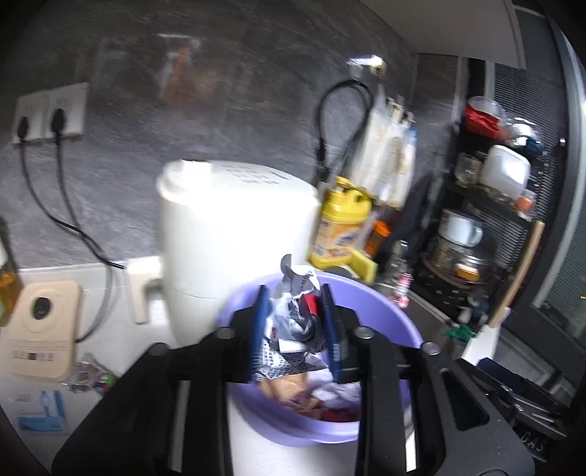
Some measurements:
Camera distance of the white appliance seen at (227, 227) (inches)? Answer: around 8.2 in
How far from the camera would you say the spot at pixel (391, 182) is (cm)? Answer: around 58.9 cm
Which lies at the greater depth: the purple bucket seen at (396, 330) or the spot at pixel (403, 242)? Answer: the spot at pixel (403, 242)
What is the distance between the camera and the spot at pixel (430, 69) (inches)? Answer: around 20.2 in
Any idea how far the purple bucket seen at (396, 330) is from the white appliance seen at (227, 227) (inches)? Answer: around 8.4 in
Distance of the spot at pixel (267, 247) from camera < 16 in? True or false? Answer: true
